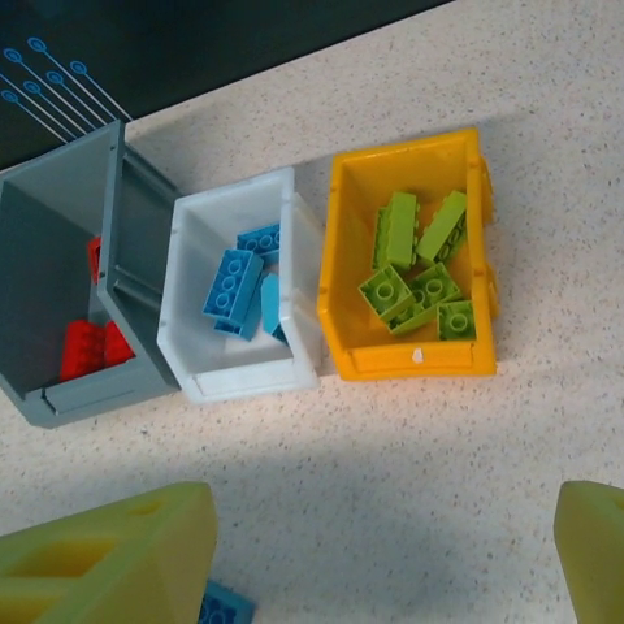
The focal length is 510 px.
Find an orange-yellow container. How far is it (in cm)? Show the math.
Pixel: (430, 168)
Endpoints: (399, 143), (411, 376)
Span in the image = sqrt((411 - 399)^2 + (376 - 143)^2) = 233 px
Real span ≈ 18.2 cm
Distance from the camera = focal length * real span / span in the image = 510 * 18.2 / 233 = 39.8 cm
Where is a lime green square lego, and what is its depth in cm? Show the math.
Pixel: (384, 291)
Endpoints: (372, 275), (401, 312)
Span in the image = sqrt((401 - 372)^2 + (312 - 275)^2) = 47 px
Real span ≈ 3.7 cm
Distance from the camera = focal length * real span / span in the image = 510 * 3.7 / 47 = 40.1 cm
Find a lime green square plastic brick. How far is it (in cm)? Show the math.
Pixel: (433, 286)
Endpoints: (389, 328), (449, 277)
Span in the image = sqrt((449 - 389)^2 + (328 - 277)^2) = 79 px
Real span ≈ 6.5 cm
Distance from the camera = focal length * real span / span in the image = 510 * 6.5 / 79 = 42.0 cm
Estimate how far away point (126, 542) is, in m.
0.068
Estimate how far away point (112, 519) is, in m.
0.074
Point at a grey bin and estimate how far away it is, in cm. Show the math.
Pixel: (90, 189)
Endpoints: (72, 143), (72, 421)
Span in the image = 421 - 143 = 278 px
Real span ≈ 26.4 cm
Distance from the camera = focal length * real span / span in the image = 510 * 26.4 / 278 = 48.4 cm
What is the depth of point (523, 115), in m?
0.467
